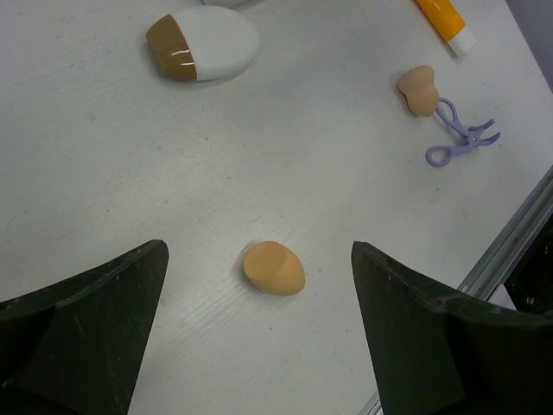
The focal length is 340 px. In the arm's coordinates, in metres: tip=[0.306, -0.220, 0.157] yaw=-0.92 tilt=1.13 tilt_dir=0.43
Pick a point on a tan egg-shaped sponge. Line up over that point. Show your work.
Tan egg-shaped sponge: at (273, 267)
Where the gripper would land: (191, 261)
Gap right in the image: about 0.057 m
Gap up in the image: about -0.004 m
Image right, in the arm's axes = (cos(yaw), sin(yaw)) = (cos(-0.92), sin(-0.92)) = (0.606, -0.796)
Image up, in the arm's axes = (-sin(yaw), cos(yaw)) = (0.796, 0.606)
Move = gap right * image right + gap up * image up = 0.057 * (0.606, -0.796) + (-0.004) * (0.796, 0.606) = (0.031, -0.048) m
Target = tip + move = (0.306, -0.220) + (0.031, -0.048) = (0.337, -0.268) m
Distance to move = sqrt(0.031^2 + (-0.048)^2) = 0.057 m
Lined up already (within 0.02 m)? 0.057 >= 0.02, so no
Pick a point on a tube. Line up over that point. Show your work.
Tube: at (455, 36)
Where the gripper would land: (191, 261)
Gap right in the image: about 0.313 m
Gap up in the image: about 0.289 m
Image right, in the arm's axes = (cos(yaw), sin(yaw)) = (cos(-0.92), sin(-0.92)) = (0.606, -0.796)
Image up, in the arm's axes = (-sin(yaw), cos(yaw)) = (0.796, 0.606)
Move = gap right * image right + gap up * image up = 0.313 * (0.606, -0.796) + 0.289 * (0.796, 0.606) = (0.420, -0.074) m
Target = tip + move = (0.306, -0.220) + (0.420, -0.074) = (0.726, -0.294) m
Distance to move = sqrt(0.420^2 + (-0.074)^2) = 0.426 m
Lined up already (within 0.02 m)? 0.426 >= 0.02, so no
